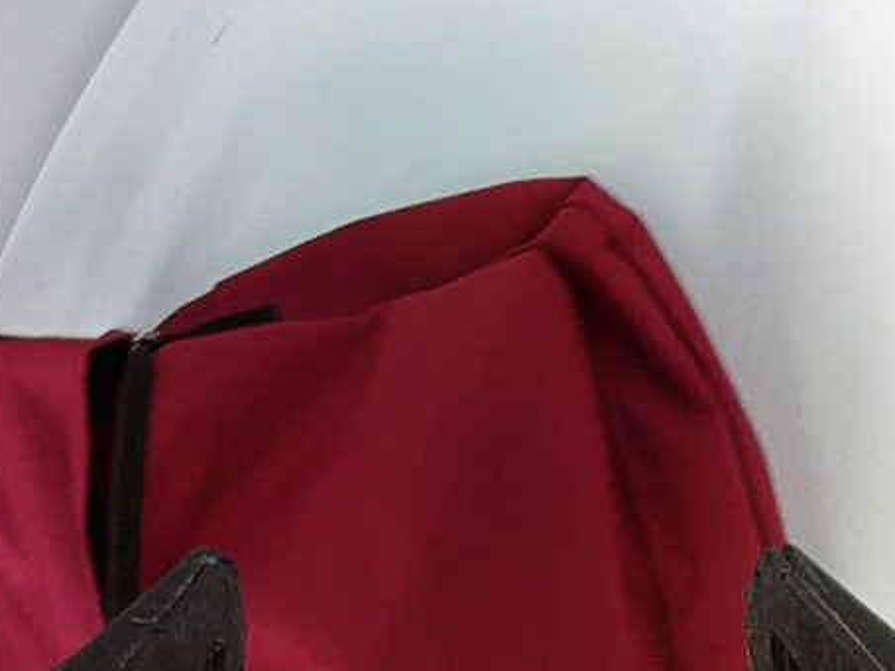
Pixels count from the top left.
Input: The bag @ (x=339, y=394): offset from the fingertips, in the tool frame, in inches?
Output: 2.2 in left / 2.0 in down / 4.3 in forward
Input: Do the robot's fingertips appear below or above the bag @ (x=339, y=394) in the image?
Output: below
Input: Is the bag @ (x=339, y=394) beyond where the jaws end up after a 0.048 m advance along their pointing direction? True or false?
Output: true
